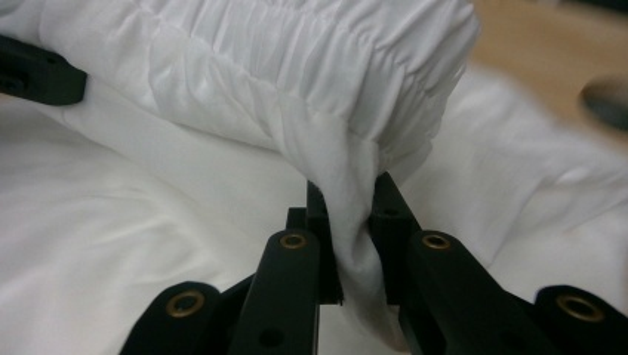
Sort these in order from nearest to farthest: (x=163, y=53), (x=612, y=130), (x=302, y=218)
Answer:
(x=302, y=218) < (x=163, y=53) < (x=612, y=130)

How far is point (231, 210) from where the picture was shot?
0.16 metres

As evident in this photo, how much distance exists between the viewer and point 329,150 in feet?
0.29

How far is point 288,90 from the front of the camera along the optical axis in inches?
3.69

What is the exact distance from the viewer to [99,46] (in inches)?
5.48

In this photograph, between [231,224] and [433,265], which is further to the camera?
[231,224]

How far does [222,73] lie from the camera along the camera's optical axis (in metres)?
0.11

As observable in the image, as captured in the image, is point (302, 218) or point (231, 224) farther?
point (231, 224)

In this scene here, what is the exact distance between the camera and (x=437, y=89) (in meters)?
0.10

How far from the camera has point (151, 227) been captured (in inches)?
7.04

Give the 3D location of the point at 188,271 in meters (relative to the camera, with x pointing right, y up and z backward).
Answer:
(-0.063, -0.048, -0.163)

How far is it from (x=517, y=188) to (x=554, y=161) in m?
0.03

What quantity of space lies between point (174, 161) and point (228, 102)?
0.195ft

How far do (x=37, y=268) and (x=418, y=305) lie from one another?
20.0cm

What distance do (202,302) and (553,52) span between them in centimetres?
27.2

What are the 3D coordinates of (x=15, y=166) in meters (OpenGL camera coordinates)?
(-0.195, 0.007, -0.210)

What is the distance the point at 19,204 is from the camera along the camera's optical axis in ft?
0.64

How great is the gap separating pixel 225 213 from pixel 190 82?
0.229 ft

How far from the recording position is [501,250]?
15.5cm

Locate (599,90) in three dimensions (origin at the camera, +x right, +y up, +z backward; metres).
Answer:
(0.180, 0.055, -0.202)

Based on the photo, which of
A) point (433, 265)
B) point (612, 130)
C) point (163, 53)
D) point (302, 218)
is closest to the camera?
point (433, 265)

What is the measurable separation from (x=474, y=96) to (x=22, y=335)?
0.918 feet
